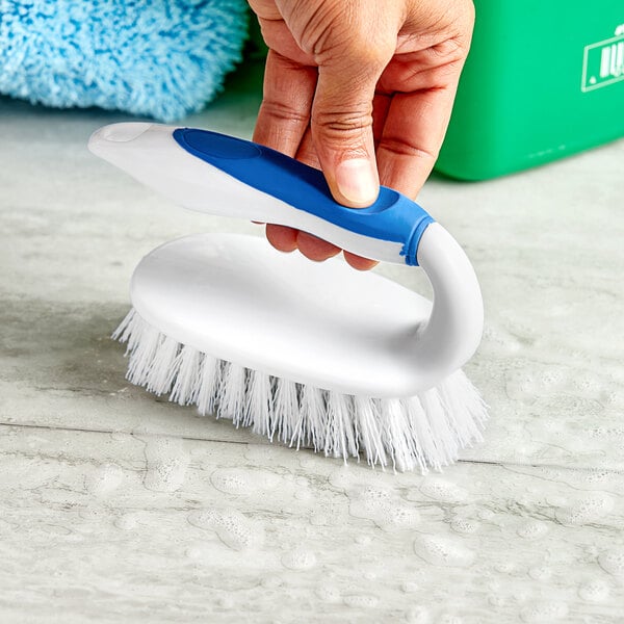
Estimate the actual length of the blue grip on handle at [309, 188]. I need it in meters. Approx. 0.095 meters
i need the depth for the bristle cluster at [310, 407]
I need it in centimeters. Approx. 61.9 centimeters
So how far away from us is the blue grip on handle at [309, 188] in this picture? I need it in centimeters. Approx. 58.2 centimeters
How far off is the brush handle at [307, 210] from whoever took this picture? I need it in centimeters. Approx. 58.2 centimeters
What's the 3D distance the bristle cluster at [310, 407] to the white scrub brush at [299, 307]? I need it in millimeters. Approx. 38 millimeters
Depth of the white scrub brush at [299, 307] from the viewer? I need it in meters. Approx. 0.623 meters
